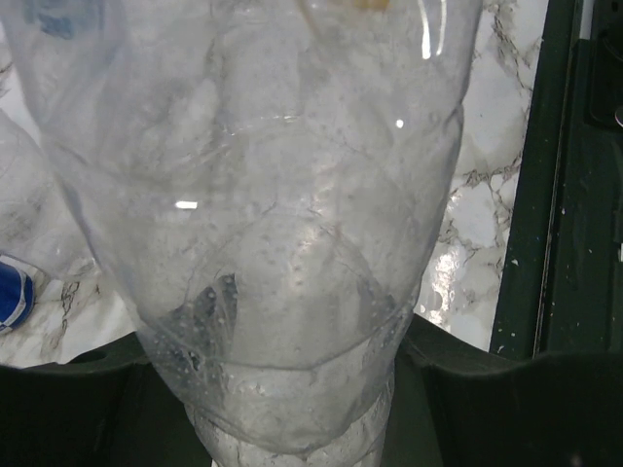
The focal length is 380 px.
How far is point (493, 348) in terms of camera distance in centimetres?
27.2

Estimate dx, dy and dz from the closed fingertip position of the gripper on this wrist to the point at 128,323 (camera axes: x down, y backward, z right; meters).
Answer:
(0.044, -0.127, -0.129)

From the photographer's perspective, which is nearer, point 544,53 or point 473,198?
point 473,198

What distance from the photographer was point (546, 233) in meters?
0.309

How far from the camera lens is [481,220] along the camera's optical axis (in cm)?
30.7

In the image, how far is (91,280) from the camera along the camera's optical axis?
0.949 ft

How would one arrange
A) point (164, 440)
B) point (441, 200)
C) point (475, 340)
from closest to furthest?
point (164, 440) → point (475, 340) → point (441, 200)

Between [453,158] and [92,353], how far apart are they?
31.0cm

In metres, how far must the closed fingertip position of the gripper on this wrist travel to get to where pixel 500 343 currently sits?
0.197

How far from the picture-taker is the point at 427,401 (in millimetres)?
61

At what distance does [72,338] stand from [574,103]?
18.55 inches

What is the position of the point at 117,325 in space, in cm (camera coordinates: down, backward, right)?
(6.4, -27.6, -14.4)

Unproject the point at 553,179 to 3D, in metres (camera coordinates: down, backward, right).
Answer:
(-0.051, -0.328, 0.208)

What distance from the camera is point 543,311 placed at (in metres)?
0.284

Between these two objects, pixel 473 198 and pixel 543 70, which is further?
pixel 543 70

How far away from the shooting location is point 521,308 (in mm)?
285

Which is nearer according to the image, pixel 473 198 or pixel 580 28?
pixel 473 198

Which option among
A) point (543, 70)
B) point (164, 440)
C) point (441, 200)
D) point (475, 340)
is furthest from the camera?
point (543, 70)

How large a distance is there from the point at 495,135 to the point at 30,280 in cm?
39.9

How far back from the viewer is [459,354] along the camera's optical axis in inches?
2.96

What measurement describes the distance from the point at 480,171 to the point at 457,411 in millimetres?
309

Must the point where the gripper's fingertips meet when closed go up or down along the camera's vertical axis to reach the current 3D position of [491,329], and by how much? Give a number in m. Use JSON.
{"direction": "down", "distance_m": 0.047}

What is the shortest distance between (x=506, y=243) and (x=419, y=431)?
0.888 feet

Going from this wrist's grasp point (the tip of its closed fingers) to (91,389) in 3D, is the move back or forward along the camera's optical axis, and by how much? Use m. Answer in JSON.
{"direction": "back", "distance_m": 0.096}

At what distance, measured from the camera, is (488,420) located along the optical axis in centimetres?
4.7

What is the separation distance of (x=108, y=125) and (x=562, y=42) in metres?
0.450

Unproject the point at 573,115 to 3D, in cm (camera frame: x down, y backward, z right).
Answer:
(-11.4, -34.9, 24.0)
